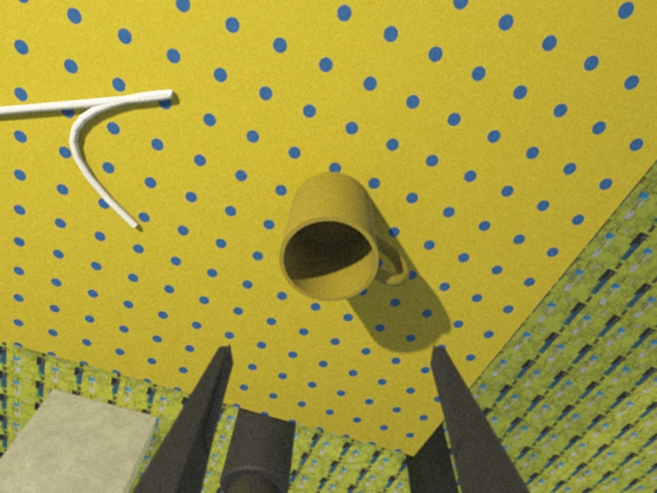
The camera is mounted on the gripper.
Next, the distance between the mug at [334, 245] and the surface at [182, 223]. approximately 14 cm
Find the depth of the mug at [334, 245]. approximately 37 cm
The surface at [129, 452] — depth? approximately 175 cm
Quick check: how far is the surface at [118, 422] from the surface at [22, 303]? approximately 170 cm
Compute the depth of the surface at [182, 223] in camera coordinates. approximately 37 cm
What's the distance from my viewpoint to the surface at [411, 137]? approximately 32 cm
